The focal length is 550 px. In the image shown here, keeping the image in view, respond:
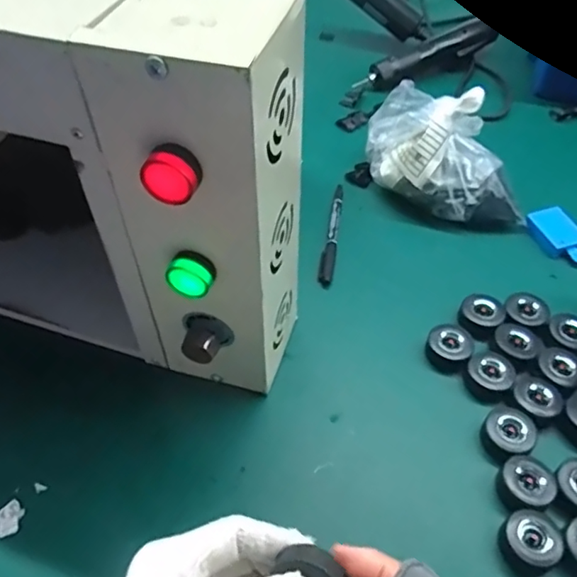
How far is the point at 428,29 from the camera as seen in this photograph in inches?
31.93

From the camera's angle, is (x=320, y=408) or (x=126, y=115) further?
(x=320, y=408)

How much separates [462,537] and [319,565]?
147mm

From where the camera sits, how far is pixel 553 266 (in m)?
0.534

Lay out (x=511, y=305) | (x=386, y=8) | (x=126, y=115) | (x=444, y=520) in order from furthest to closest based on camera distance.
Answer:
(x=386, y=8) → (x=511, y=305) → (x=444, y=520) → (x=126, y=115)

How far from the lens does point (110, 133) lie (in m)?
0.278

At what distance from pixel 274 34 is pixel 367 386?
0.957ft

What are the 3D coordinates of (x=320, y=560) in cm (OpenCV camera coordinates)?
(1.6, 13.7, 27.7)

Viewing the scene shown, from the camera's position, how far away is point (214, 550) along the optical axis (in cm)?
28.6

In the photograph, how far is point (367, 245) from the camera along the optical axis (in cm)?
55.1

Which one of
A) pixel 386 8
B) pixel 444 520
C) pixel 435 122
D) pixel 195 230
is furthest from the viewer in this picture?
pixel 386 8

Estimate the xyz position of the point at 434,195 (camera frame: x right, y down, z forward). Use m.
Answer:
(0.146, -0.093, 0.550)

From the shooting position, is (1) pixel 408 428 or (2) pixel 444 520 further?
(1) pixel 408 428

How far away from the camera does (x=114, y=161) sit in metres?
0.291

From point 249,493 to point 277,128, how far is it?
0.252 m

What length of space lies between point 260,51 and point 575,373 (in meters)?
0.357

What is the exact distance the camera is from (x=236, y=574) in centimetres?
30.1

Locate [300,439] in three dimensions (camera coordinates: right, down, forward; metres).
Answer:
(0.009, 0.116, 0.419)

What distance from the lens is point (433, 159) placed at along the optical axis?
534 mm

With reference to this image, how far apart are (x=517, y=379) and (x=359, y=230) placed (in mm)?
213

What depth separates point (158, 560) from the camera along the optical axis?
0.286 metres

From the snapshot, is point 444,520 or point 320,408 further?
point 320,408

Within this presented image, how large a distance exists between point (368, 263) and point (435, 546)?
260 mm
